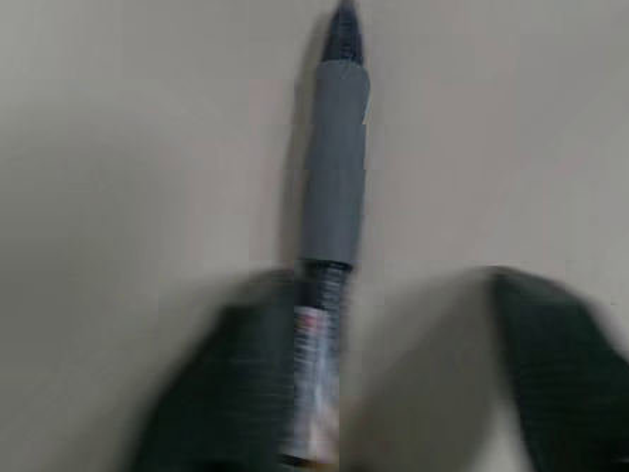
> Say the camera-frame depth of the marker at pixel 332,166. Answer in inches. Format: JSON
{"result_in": 4.2}
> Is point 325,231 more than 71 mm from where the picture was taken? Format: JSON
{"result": true}
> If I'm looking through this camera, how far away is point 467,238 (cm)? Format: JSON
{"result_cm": 10.4}
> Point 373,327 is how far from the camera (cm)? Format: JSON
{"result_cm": 10.1}
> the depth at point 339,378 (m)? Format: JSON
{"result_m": 0.098}
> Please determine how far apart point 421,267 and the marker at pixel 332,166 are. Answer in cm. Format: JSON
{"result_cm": 2.6}
